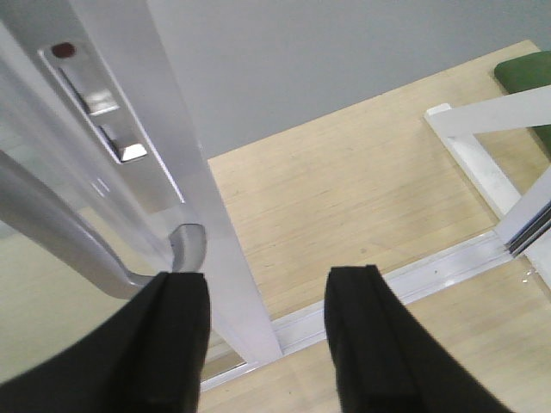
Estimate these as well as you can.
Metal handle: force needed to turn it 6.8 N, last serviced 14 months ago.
(1) please estimate depth for the handle seen at (x=60, y=237)
In m, please. Reply in plain English.
Solution: The handle seen at (x=60, y=237) sits about 0.21 meters away.
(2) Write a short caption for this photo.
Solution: Two dark gripper fingers near the edge of a grey door with a curved metal handle.
(3) depth from camera for the spot at pixel (x=401, y=33)
In m, please. Reply in plain English.
Solution: Its depth is about 1.46 meters.
(4) How far away does the spot at pixel (x=261, y=36) sit from the point where this was shot, in m? Reply in plain English.
Solution: Roughly 1.55 meters.
(5) From where this photo was taken, how far away is the spot at pixel (x=356, y=37), in m? Reply in plain English.
Solution: Somewhere near 1.48 meters.
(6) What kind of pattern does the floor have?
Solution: The floor has a light tan, wood-like grain.
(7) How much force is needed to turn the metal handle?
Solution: 6.8 N
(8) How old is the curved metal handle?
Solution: Can't tell from the photo.
